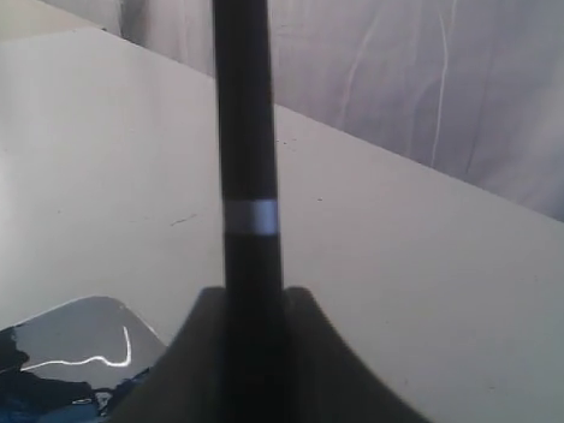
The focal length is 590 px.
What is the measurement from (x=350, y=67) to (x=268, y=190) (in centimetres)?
72.8

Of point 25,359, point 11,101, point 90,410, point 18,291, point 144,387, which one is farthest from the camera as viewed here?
point 11,101

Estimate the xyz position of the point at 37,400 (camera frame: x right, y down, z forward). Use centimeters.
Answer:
(-14.1, 10.9, 34.4)

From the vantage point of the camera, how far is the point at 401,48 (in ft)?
2.379

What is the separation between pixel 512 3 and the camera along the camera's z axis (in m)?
0.604

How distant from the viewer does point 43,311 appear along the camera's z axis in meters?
0.418

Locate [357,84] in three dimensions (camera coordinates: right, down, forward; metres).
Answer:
(0.102, -0.171, 0.796)

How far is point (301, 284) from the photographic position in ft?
1.494

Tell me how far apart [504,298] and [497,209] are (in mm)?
136

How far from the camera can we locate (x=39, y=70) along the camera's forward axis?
35.04 inches

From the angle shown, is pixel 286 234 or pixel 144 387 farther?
pixel 286 234

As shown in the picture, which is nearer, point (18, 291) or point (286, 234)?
point (18, 291)

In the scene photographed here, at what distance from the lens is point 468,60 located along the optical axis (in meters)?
0.661

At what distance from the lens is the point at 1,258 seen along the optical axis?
469 mm

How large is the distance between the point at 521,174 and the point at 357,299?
310mm

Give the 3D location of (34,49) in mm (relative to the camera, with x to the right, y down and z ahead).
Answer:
(-427, -279, 989)

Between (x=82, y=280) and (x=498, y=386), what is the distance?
0.974ft

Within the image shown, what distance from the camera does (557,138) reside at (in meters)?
0.612

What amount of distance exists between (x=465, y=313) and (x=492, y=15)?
1.128ft

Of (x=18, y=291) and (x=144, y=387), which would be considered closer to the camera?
(x=144, y=387)

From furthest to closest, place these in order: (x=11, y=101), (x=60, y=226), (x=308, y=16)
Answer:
(x=308, y=16) → (x=11, y=101) → (x=60, y=226)

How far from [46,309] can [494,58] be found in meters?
0.505

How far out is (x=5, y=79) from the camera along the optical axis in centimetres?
84.8
